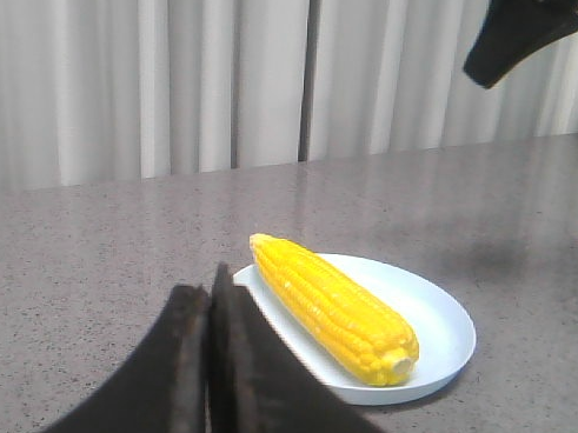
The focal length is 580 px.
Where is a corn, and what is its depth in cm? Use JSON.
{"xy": [361, 332], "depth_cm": 37.0}
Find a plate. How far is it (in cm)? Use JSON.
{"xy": [443, 326], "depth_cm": 43.0}
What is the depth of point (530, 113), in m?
1.033
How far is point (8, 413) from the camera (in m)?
0.352
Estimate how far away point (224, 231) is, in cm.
61.7
